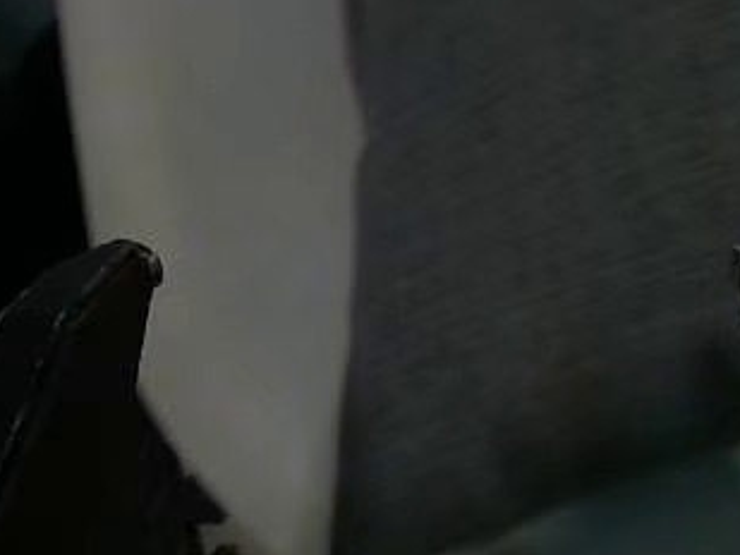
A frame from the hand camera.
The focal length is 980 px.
Operator: Tell me how far into the scene point (487, 132) sits, measured from the camera. (in centimetres)
Robot: Approximately 20.4 cm.
Operator: Tell me how far into the scene the pillow located at (681, 32) sits, measured from the camera. (in centimetres)
Robot: Approximately 18.3 cm.
Operator: Tell me how far into the scene point (542, 295) sits, measured from the camera. (in centimetres)
Robot: Approximately 18.6 cm.
Operator: Tell me how far into the scene point (616, 328) sits, measured from the camera. (in centimetres)
Robot: Approximately 17.9 cm.
Operator: Tell me how far into the scene point (5, 458) sits, measured from the camera. (in centimetres)
Robot: Approximately 7.4 cm.
Operator: Tell me how far into the scene point (523, 125) sits, measured from the camera. (in centimetres)
Robot: Approximately 19.8 cm.
Operator: What's the depth to point (528, 49) (centimetres)?
Robot: Looks like 20.3 cm.
